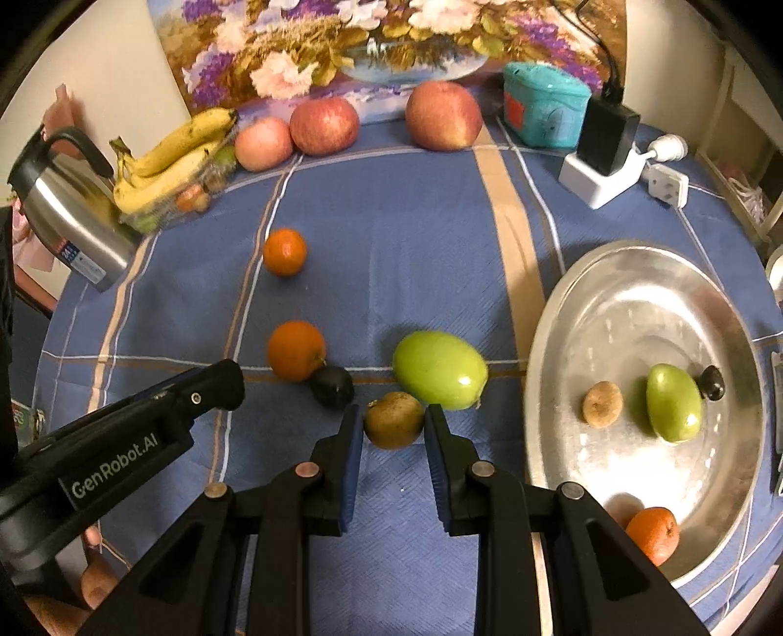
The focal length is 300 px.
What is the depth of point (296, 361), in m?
0.164
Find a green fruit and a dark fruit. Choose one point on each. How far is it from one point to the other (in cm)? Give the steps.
Green fruit: at (436, 365), depth ~ 14.2 cm
Dark fruit: at (330, 383), depth ~ 16.0 cm
Offset across the image ~ 5.6 cm
Depth offset = 16.0 - 14.2 = 1.8 cm
Total distance = sqrt(offset across the image**2 + depth offset**2) = sqrt(5.6**2 + 1.8**2) = 5.9 cm
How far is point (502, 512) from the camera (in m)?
0.060
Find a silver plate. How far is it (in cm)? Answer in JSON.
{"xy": [632, 307], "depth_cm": 16.3}
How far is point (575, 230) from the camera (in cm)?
19.2
